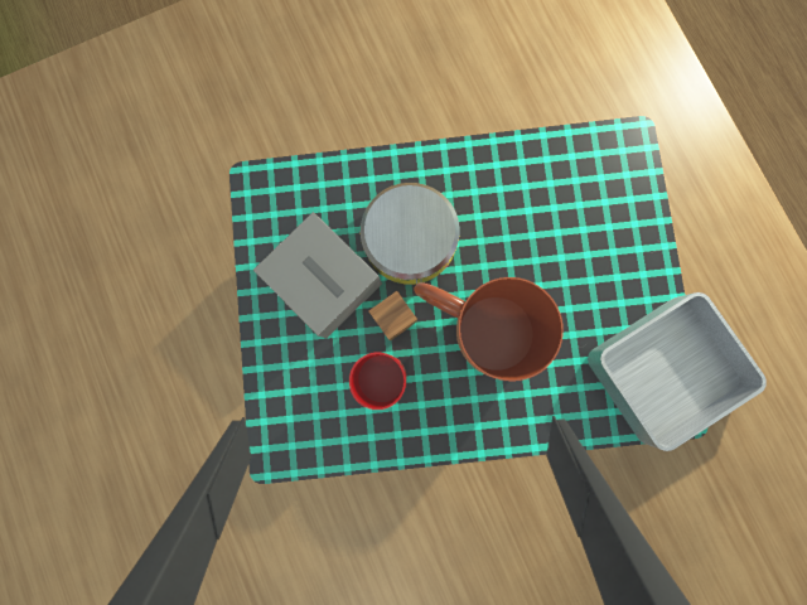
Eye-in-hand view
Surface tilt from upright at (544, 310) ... 4 deg
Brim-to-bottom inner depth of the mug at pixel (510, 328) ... 0.068 m
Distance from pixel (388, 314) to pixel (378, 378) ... 0.060 m
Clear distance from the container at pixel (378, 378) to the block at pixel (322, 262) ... 0.038 m
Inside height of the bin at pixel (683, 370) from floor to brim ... 0.028 m
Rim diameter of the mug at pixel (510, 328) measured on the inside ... 0.076 m
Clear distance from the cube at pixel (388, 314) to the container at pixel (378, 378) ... 0.012 m
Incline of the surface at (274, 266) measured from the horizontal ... 0 deg
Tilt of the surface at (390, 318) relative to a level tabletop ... 0 deg
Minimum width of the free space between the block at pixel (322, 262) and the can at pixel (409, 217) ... 0.005 m
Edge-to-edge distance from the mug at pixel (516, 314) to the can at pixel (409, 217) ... 0.006 m
